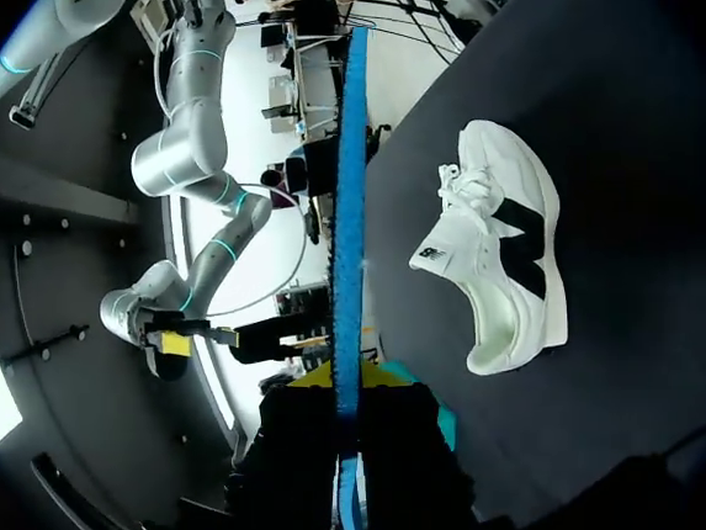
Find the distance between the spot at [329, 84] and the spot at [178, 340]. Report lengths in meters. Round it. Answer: 4.2 m.
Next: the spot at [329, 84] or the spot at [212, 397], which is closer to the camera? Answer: The spot at [212, 397].
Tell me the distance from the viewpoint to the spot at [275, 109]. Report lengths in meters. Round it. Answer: 2.6 m.
